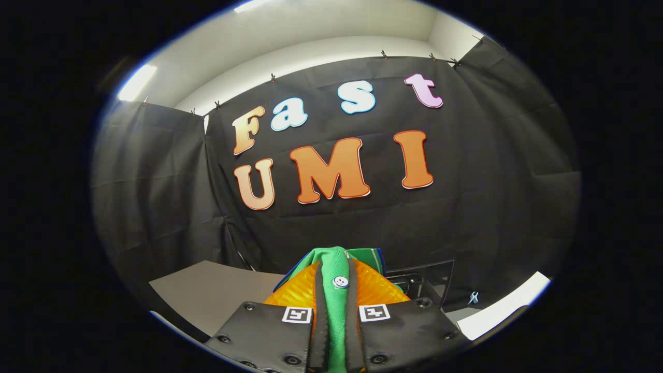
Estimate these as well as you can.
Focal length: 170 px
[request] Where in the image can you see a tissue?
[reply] Not in the image
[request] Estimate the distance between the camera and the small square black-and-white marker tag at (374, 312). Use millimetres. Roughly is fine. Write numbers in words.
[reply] Sixty-one millimetres
